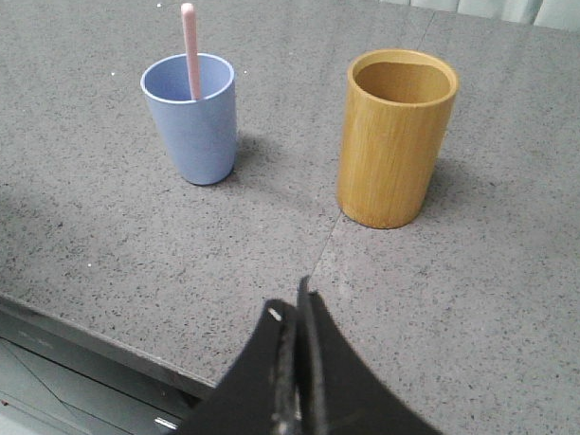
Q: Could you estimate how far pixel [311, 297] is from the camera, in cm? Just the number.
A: 11.4
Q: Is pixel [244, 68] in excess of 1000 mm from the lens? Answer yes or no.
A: No.
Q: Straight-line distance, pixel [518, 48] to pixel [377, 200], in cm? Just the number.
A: 39.7
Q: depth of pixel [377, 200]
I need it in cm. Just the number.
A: 39.2
